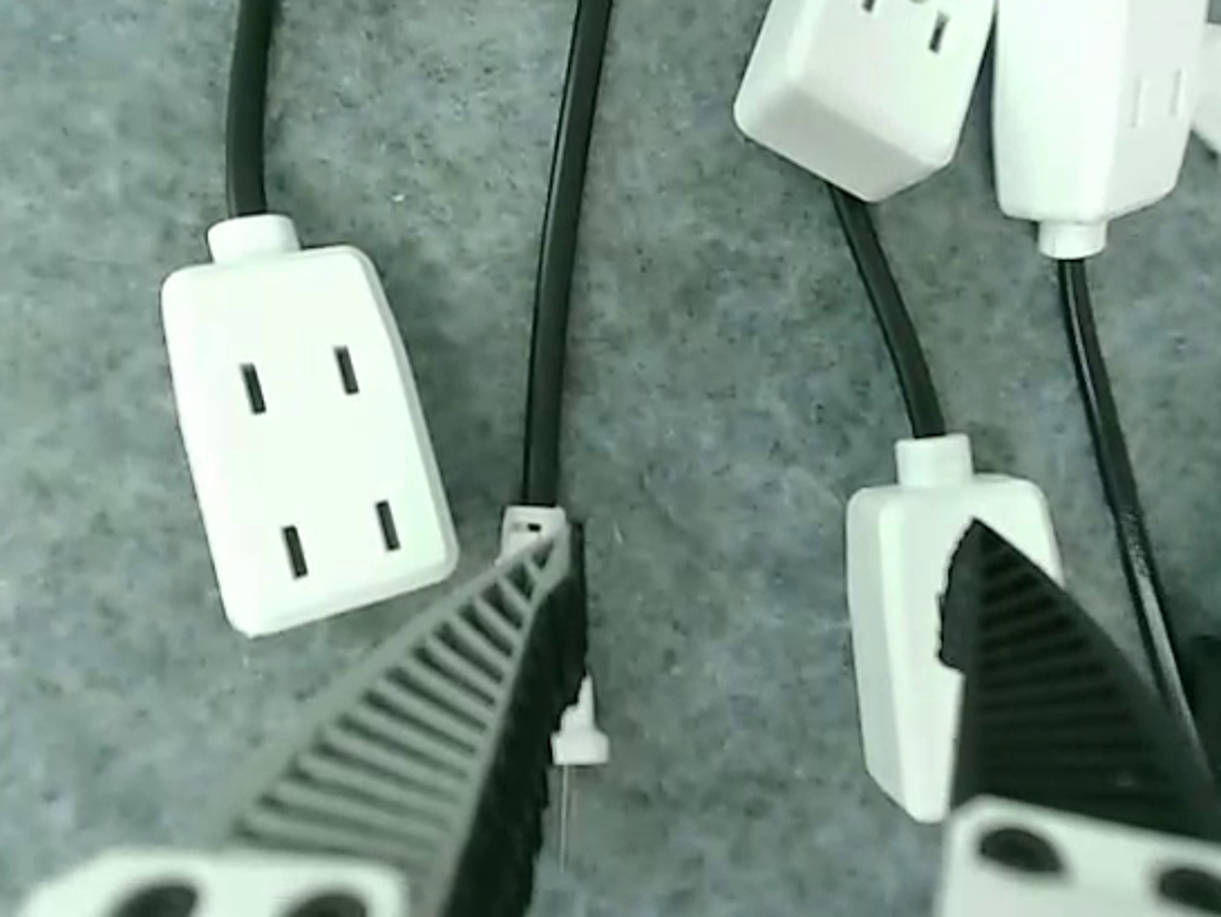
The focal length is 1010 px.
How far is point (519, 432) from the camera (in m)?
0.16
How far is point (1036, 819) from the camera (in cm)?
7.8
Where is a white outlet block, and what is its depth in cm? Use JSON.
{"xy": [307, 432], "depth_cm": 13.4}
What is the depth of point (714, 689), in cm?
16.7
